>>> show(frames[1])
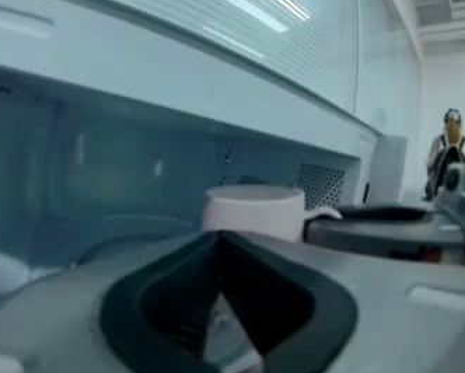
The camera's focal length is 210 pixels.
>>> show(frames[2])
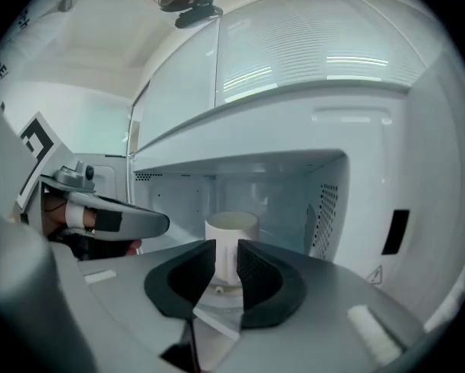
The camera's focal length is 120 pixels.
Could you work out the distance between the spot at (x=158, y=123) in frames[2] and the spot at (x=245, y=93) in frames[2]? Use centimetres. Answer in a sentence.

Taking depth into account, the spot at (x=158, y=123) in frames[2] and the spot at (x=245, y=93) in frames[2] are 89 cm apart.

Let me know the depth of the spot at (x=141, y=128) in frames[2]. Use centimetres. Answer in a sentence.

The estimated depth of the spot at (x=141, y=128) in frames[2] from the camera is 120 cm.

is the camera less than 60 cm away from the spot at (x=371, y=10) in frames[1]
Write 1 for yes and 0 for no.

0

